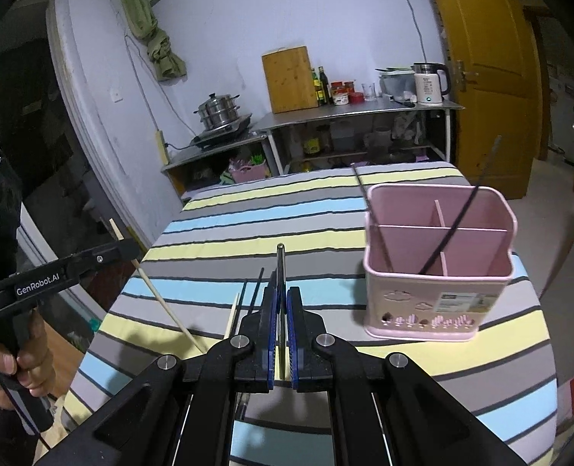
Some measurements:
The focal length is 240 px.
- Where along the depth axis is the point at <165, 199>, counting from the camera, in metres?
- about 1.392 metres
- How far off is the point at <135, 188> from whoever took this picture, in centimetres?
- about 116.1 centimetres
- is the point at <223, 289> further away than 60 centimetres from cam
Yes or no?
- no
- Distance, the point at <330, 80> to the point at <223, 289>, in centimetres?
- about 150.8 centimetres
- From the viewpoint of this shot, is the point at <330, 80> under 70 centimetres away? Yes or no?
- no
